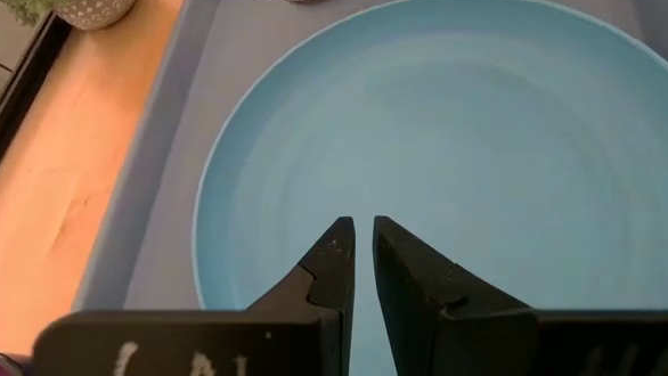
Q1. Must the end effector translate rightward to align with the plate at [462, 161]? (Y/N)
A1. Y

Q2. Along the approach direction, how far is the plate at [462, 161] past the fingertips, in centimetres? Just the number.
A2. 10.2

